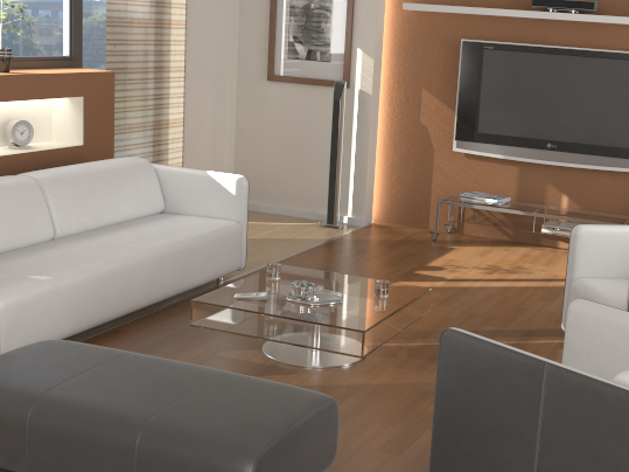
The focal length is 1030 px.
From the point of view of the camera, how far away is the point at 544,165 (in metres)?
7.99

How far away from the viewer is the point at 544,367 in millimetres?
3172

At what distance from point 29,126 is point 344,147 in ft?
8.92

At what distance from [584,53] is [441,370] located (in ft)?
15.6

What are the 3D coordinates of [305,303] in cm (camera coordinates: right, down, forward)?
(-4, 32, 500)

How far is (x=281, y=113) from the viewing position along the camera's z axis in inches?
340

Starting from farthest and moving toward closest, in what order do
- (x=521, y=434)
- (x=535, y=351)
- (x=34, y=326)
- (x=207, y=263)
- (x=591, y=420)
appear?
1. (x=207, y=263)
2. (x=535, y=351)
3. (x=34, y=326)
4. (x=521, y=434)
5. (x=591, y=420)

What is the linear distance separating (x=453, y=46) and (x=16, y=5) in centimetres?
330

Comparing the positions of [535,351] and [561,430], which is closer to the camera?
[561,430]

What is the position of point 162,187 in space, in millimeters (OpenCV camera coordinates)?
(-961, -308, 6718)

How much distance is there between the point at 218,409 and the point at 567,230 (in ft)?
15.4

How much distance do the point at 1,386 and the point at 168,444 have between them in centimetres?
72

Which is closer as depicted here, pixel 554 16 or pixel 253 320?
pixel 253 320

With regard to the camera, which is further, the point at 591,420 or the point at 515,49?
the point at 515,49

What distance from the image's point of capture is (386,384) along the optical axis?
15.8 ft

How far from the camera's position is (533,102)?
25.8 feet

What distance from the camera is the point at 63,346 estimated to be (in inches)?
162

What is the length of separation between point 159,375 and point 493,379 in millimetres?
1236

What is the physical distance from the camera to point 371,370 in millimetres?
5005

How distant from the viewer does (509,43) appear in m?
7.87

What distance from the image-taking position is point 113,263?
5361 millimetres

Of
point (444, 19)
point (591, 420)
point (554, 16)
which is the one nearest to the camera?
point (591, 420)

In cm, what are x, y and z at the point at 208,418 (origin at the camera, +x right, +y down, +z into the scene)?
(-35, 60, 344)
